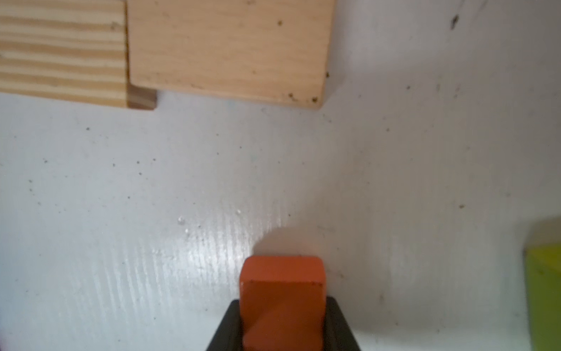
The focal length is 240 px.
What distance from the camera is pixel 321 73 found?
70 millimetres

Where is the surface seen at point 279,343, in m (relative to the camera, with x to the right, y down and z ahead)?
(0.000, 0.056, 0.084)

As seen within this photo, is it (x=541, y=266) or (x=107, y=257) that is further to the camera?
(x=107, y=257)

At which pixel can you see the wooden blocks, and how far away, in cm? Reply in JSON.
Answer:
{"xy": [146, 37], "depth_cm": 7.4}

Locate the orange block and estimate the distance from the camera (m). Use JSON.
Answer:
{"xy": [282, 302], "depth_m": 0.081}

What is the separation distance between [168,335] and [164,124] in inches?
3.52

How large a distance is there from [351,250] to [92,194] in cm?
10.9

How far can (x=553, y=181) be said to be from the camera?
0.268 ft

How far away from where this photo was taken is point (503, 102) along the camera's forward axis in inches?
3.11

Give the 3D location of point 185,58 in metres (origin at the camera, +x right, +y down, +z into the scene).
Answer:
(-0.029, -0.034, 0.074)

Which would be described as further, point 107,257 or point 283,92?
point 107,257

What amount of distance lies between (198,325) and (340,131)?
0.100m

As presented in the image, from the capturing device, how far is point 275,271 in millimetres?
85

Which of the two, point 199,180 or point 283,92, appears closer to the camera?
point 283,92

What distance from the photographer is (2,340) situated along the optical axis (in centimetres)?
12.0

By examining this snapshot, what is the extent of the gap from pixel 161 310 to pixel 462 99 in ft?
0.468

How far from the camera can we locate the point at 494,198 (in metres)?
0.085

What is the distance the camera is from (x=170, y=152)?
0.092 meters

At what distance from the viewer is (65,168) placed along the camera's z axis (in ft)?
0.321
